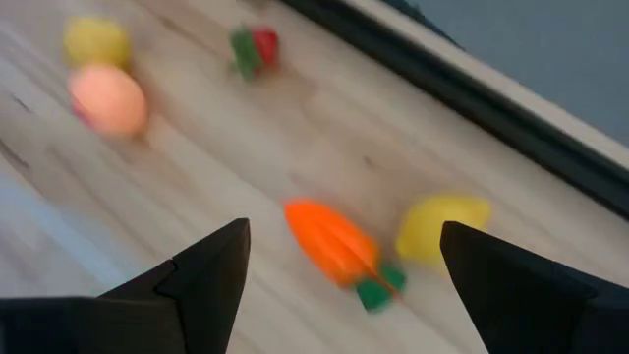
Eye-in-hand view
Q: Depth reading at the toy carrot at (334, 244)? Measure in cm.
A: About 20.2 cm
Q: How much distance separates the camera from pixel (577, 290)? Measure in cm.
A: About 6.3 cm
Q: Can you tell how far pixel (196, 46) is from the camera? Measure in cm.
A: About 27.0 cm
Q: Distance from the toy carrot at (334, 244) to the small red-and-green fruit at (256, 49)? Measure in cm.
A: About 14.9 cm
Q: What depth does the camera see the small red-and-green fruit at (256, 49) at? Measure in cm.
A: About 23.2 cm
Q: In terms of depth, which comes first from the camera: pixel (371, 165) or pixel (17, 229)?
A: Pixel (371, 165)
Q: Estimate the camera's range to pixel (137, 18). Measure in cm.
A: About 28.3 cm
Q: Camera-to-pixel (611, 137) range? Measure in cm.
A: About 20.9 cm
